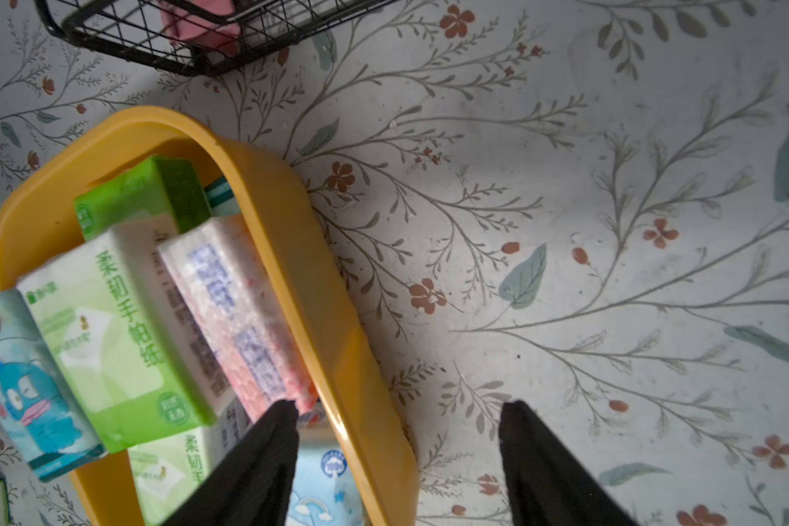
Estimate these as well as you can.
In which direction and by how much should the end effector translate sideways to align with the pale blue packet at (x=23, y=387)?
Left by 15.5 cm.
Would the gripper have to move left or right to meet the green packet at (x=158, y=188)?
Left.
How far forward is the pale blue packet at (x=23, y=387), measured from the fingertips along where the gripper points?
About 3.0 cm.
